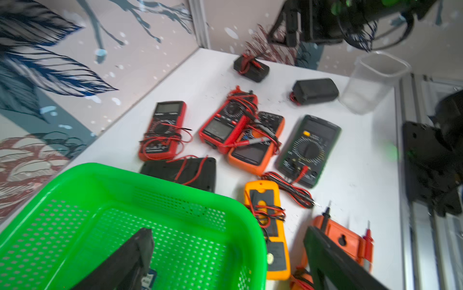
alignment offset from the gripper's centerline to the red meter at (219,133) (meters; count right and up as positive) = [-0.021, -0.066]
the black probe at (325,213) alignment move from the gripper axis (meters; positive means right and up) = [0.158, -0.130]
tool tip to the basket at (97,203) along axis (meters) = 0.179
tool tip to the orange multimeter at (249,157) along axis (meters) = 0.221
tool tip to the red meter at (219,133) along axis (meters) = 0.280
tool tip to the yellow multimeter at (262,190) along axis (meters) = 0.162
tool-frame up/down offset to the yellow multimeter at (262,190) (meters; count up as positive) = -0.118
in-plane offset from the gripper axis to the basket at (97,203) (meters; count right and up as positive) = [-0.266, -0.166]
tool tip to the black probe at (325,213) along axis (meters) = 0.124
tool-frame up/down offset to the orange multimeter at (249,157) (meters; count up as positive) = -0.090
